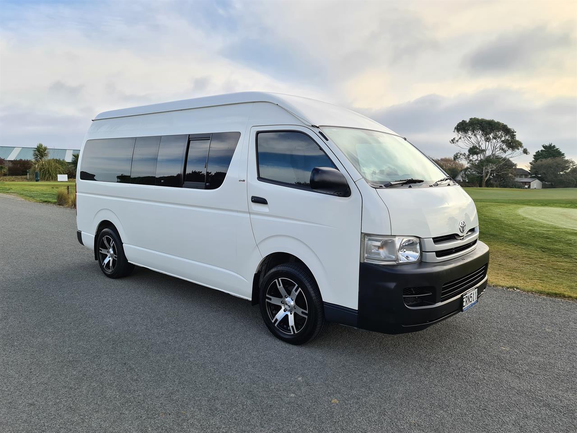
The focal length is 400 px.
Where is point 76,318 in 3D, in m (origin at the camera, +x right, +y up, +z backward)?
(-2.42, -1.16, -4.57)

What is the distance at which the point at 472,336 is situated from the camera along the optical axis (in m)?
4.16

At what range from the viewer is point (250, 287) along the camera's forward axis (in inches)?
169

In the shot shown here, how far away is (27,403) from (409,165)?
393cm

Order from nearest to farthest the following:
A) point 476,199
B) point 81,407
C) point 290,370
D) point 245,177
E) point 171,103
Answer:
point 81,407 → point 290,370 → point 245,177 → point 171,103 → point 476,199

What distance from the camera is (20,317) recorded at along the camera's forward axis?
4578 millimetres

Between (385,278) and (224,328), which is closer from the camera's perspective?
(385,278)

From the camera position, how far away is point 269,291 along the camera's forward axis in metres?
4.14

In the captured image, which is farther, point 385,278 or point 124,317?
point 124,317

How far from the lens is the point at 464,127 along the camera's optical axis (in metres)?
52.6

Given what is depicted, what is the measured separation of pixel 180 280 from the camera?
20.3ft

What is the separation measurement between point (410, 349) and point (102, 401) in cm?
271

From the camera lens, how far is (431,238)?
3443 mm

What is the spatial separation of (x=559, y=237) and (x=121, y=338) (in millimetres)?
10070

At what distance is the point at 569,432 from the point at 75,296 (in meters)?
5.44

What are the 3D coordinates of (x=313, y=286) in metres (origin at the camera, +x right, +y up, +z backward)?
(0.23, -0.65, -3.74)

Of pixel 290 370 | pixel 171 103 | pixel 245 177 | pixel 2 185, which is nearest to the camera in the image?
pixel 290 370

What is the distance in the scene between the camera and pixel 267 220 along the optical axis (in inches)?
158

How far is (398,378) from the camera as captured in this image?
132 inches

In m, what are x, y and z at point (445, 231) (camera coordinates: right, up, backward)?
(1.41, -0.14, -3.59)

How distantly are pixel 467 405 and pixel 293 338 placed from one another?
1600mm

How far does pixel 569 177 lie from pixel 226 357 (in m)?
50.3

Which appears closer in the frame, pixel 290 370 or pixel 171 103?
pixel 290 370
